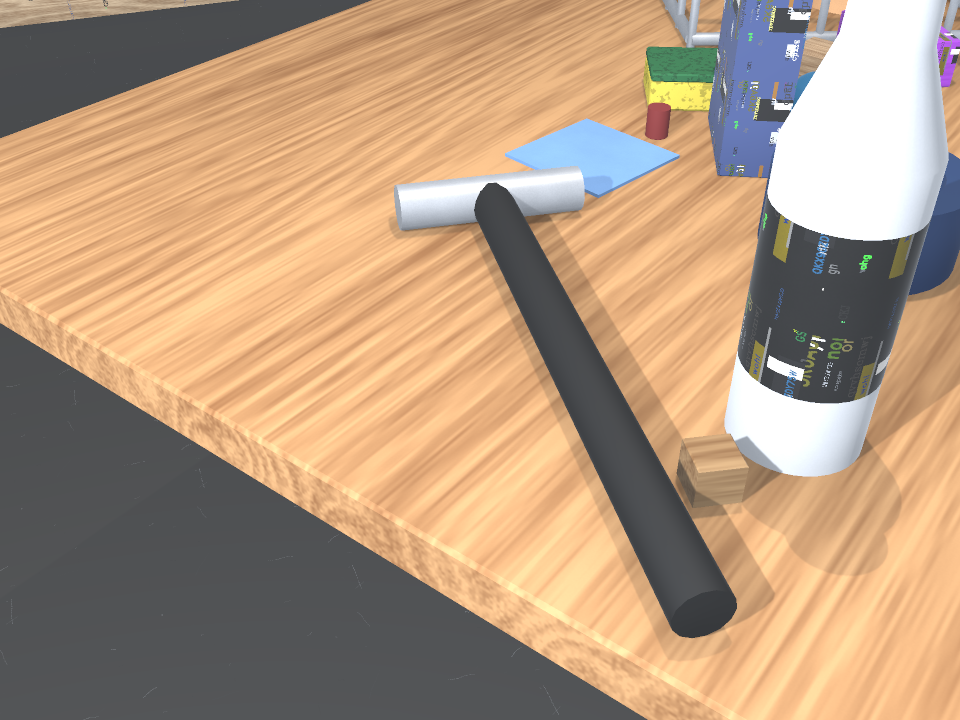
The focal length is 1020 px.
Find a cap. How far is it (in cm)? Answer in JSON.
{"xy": [658, 121], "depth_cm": 69.2}
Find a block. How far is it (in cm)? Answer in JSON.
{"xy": [712, 470], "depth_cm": 40.5}
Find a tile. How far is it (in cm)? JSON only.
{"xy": [595, 155], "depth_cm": 67.6}
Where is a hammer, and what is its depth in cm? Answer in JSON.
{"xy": [584, 381], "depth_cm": 44.5}
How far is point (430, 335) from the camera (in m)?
0.515
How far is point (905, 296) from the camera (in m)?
0.390
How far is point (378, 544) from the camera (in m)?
0.430
